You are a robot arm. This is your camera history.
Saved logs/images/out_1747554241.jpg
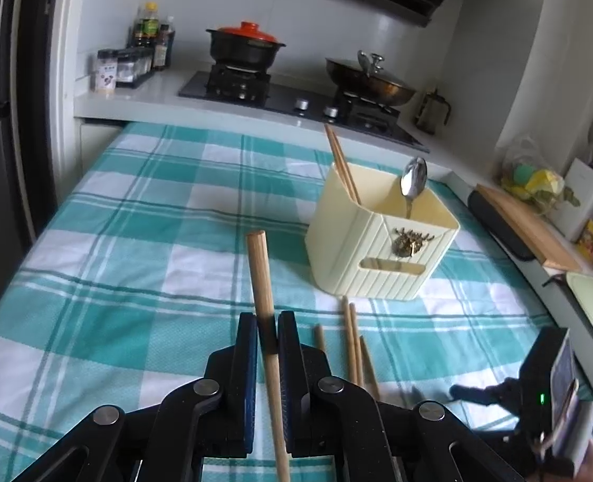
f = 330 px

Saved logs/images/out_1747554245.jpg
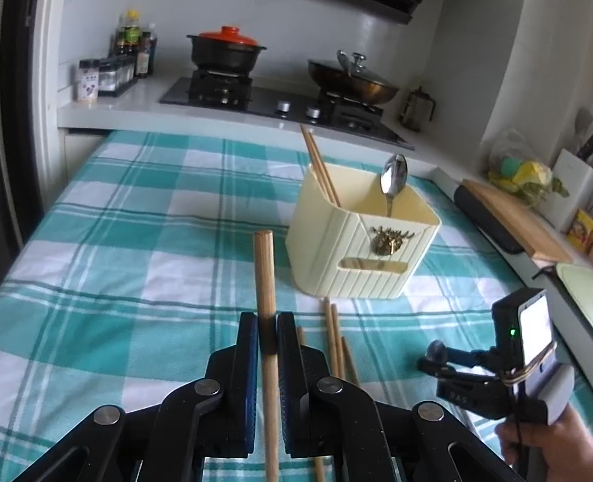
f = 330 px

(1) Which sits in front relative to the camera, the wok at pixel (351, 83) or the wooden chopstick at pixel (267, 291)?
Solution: wooden chopstick
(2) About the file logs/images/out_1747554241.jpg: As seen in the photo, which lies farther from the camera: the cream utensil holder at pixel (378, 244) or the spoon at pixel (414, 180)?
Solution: spoon
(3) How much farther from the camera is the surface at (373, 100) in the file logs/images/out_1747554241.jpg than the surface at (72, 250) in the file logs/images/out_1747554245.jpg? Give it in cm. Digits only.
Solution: 60.8
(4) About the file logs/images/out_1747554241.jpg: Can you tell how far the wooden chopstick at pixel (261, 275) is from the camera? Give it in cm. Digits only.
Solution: 12.1
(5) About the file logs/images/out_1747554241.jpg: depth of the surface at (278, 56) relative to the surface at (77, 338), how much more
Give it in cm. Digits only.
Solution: 88.0
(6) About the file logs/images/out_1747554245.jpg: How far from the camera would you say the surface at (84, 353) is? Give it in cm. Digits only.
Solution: 24.5
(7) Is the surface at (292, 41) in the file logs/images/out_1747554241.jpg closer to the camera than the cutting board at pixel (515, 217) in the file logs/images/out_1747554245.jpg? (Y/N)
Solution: N
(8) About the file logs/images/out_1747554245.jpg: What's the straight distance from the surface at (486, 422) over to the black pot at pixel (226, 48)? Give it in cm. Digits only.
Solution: 100.3
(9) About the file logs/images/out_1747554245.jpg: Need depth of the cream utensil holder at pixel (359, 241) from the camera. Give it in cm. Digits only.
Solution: 35.6
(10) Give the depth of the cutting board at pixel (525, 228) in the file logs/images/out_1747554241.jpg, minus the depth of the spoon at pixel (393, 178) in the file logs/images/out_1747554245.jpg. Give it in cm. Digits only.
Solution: 18.4
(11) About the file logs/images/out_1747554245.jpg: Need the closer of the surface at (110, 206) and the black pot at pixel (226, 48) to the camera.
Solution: surface at (110, 206)
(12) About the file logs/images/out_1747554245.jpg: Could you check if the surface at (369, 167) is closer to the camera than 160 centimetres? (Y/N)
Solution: Y
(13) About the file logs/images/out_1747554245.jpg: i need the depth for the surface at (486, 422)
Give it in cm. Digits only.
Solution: 29.6
